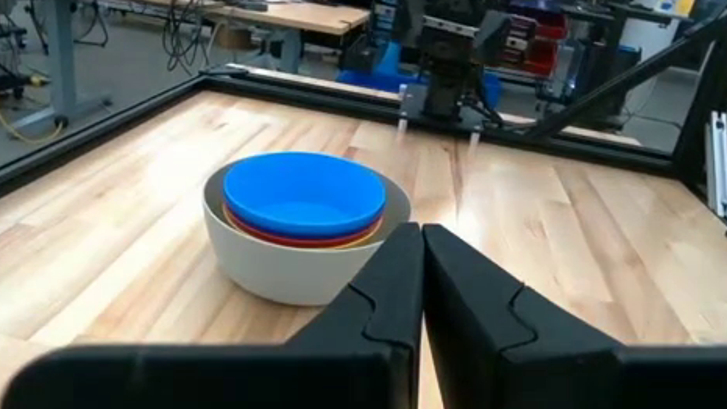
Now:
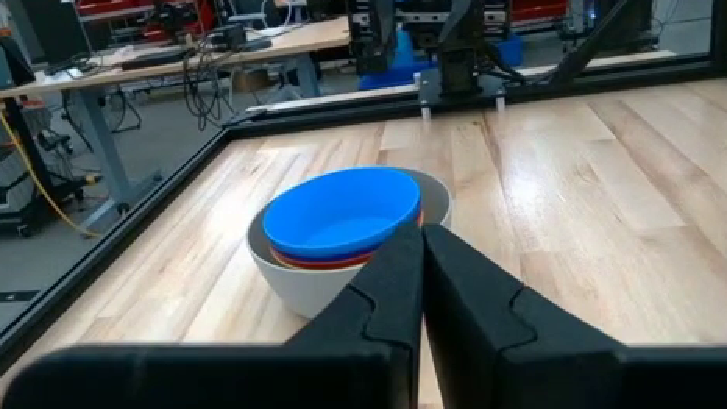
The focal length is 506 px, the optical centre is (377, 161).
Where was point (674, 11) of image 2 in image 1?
[643, 106]
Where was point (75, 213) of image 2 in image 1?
[8, 110]
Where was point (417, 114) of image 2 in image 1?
[393, 123]
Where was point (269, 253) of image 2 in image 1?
[221, 210]
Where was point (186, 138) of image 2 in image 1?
[150, 72]
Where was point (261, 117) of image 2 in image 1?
[240, 77]
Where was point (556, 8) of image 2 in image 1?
[541, 67]
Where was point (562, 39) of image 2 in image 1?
[538, 98]
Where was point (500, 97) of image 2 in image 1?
[475, 132]
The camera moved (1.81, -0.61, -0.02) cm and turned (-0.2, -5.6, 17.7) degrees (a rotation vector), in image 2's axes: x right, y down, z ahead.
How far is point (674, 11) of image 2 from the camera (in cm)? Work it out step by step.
Match in image 1: (643, 106)
Lens distortion: small
Corrected for the turn = (643, 106) rotated by (0.2, 5.6, -17.7) degrees = (677, 10)
Parallax in x = 677 - 674 = 3 px, too small to triangulate
Depth by eye ≈ 357.4 cm
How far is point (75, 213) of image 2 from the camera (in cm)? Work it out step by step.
Match in image 1: (8, 110)
Lens distortion: small
Corrected for the turn = (8, 110) rotated by (0.2, 5.6, -17.7) degrees = (80, 212)
Parallax in x = 80 - 75 = 5 px, too small to triangulate
Depth by eye ≈ 273.8 cm
